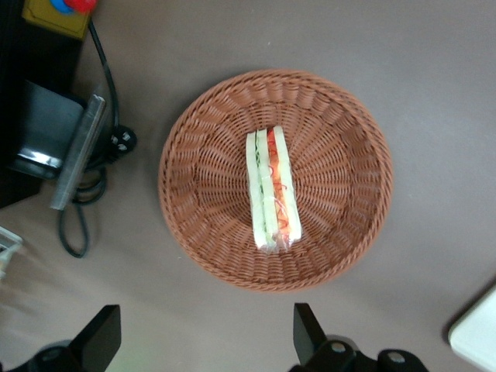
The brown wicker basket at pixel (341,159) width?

28.8 cm

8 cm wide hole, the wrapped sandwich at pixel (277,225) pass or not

yes

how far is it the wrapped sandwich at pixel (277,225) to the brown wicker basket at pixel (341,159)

14.9 cm

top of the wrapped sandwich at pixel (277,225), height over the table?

13.1 cm

